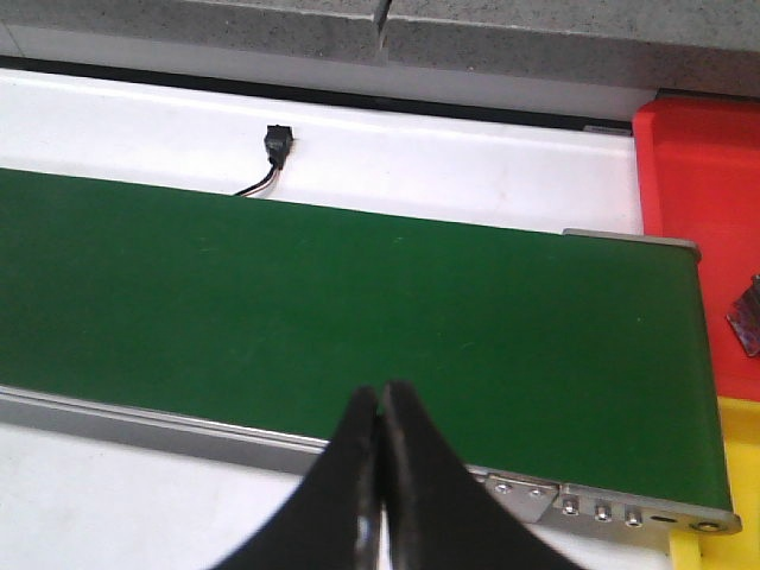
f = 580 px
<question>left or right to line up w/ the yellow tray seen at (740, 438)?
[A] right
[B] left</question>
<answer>[A] right</answer>
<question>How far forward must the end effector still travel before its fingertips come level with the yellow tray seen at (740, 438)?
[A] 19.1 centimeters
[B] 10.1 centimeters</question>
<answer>[A] 19.1 centimeters</answer>
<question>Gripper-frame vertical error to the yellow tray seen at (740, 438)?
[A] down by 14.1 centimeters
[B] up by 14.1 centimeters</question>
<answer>[A] down by 14.1 centimeters</answer>
